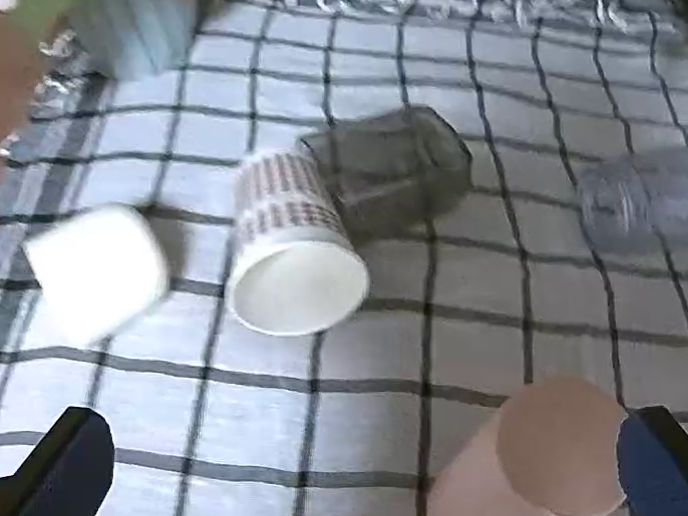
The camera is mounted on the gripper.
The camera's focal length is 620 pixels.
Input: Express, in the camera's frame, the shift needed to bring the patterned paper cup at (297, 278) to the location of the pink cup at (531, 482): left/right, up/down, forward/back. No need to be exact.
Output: right 4in; down 2in; back 5in
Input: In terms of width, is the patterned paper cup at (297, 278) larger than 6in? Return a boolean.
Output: false
